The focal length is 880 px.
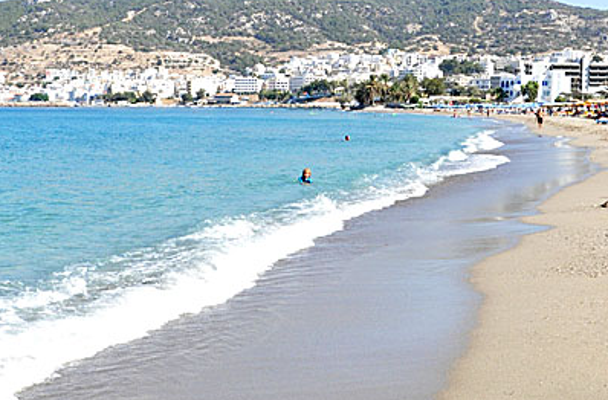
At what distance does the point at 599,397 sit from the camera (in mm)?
5797

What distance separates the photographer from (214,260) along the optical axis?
11.7 metres

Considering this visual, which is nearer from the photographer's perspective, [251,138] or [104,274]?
[104,274]

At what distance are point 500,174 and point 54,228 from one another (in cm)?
1593

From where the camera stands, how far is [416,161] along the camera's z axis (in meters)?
34.7

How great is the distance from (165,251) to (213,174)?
1435 cm

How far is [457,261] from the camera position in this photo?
459 inches

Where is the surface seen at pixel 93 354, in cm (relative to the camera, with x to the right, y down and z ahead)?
(-175, 129, 724)

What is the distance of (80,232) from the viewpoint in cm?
1427

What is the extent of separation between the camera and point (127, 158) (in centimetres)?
3536

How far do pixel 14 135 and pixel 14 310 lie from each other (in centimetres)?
5772

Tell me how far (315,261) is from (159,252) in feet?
7.43

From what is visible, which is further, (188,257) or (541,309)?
(188,257)

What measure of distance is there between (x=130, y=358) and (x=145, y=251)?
212 inches

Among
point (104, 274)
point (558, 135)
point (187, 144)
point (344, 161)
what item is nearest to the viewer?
point (104, 274)

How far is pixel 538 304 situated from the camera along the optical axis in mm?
8868

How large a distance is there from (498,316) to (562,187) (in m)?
14.6

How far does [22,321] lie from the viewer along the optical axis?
8221mm

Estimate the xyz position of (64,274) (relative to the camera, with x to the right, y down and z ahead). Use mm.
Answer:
(-2953, 913, 10698)

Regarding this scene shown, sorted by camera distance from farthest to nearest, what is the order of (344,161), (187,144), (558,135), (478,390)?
(558,135) → (187,144) → (344,161) → (478,390)

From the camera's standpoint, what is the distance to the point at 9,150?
42.3m

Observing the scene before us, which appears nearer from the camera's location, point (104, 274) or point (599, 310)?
point (599, 310)

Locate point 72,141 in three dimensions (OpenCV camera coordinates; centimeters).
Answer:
(-1412, -358, 5276)
